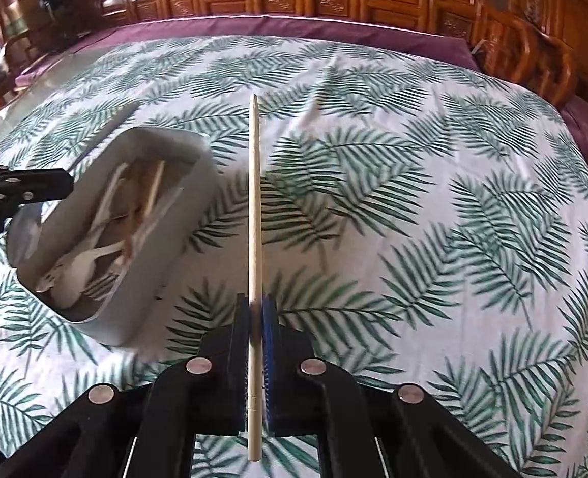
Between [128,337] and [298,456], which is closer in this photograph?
[298,456]

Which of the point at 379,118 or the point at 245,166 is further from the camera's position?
the point at 379,118

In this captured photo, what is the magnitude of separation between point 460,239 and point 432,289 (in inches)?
2.63

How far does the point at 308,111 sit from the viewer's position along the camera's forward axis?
0.390m

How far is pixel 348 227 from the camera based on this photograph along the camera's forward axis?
28.5 centimetres

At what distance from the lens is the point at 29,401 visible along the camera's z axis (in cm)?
17.5

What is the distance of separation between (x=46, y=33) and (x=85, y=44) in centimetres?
34.0

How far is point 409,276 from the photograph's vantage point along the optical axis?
0.841 ft

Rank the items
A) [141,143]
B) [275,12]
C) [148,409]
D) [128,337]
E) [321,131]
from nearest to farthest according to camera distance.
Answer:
[148,409] < [128,337] < [141,143] < [321,131] < [275,12]

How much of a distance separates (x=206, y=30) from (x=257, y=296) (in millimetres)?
1185

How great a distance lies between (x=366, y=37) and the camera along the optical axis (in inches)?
33.44

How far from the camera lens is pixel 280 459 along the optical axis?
17.6 cm

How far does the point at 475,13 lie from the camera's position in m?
0.797

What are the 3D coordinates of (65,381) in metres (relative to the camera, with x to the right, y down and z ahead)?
(-0.188, 0.125, 0.193)

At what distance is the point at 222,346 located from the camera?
93mm

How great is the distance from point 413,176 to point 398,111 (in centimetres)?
13.3

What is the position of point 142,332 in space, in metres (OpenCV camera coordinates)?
(-0.121, 0.077, 0.225)

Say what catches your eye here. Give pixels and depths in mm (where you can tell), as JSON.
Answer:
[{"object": "leaf-print cloth", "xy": [435, 200], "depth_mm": 304}, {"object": "pale wooden chopstick", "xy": [255, 210]}]
